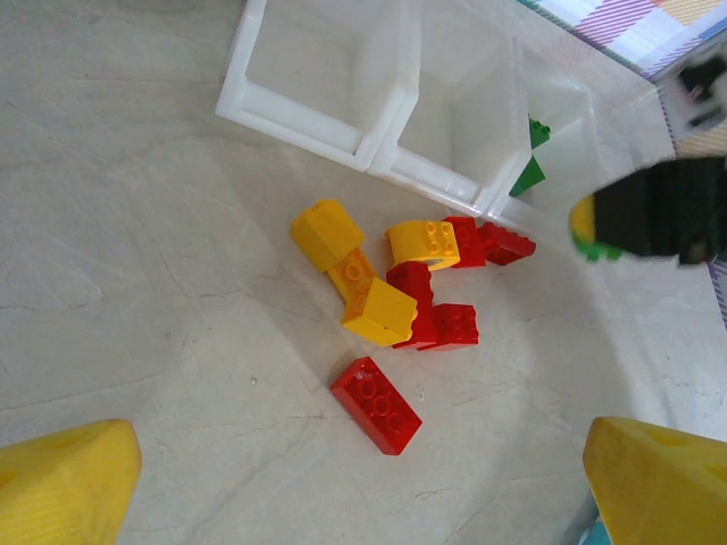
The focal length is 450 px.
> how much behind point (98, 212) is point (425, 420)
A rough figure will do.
Approximately 3 inches.
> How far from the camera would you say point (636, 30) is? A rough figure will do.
Depth: 29 inches.
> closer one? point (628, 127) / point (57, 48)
Point (57, 48) is nearer the lens.
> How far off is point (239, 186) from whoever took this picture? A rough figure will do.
It's 13 inches away.
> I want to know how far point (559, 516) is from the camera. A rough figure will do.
The camera is 15 inches from point (559, 516).
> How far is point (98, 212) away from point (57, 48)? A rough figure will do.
About 5 inches.
